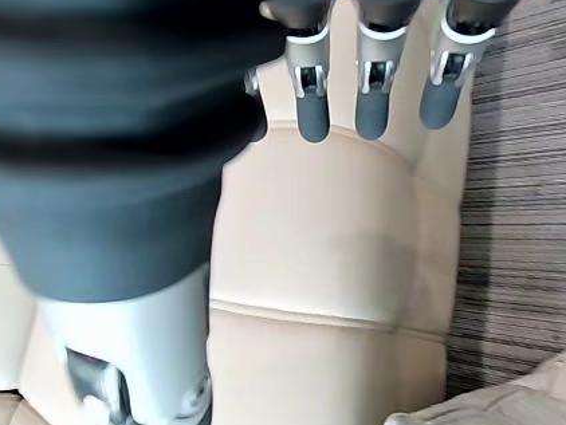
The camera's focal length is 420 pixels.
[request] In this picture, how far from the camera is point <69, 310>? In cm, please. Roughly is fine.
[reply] 6 centimetres
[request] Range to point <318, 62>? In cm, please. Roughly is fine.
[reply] 14 centimetres
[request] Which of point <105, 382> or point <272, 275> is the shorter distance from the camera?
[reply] point <105, 382>
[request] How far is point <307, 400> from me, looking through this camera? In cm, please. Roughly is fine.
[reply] 35 centimetres
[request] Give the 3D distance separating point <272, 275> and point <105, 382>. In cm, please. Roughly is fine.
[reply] 31 centimetres
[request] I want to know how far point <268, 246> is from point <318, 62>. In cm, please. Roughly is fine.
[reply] 25 centimetres
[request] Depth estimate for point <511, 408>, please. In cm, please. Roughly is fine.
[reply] 39 centimetres
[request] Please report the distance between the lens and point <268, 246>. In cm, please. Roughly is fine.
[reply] 38 centimetres
